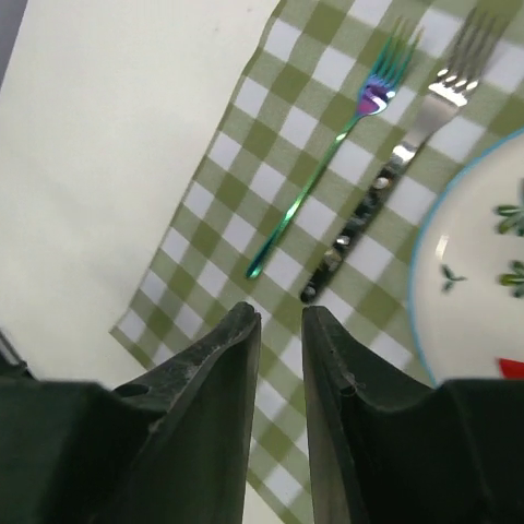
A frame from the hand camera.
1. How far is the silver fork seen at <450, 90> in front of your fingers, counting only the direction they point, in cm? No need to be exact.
17
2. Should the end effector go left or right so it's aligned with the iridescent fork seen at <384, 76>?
right
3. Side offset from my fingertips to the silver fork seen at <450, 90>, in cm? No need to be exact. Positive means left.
-10
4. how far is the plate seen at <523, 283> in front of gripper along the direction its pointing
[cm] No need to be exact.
7
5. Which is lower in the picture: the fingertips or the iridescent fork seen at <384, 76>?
the fingertips
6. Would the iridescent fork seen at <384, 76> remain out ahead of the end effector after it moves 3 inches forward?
yes
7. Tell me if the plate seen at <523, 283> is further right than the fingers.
yes
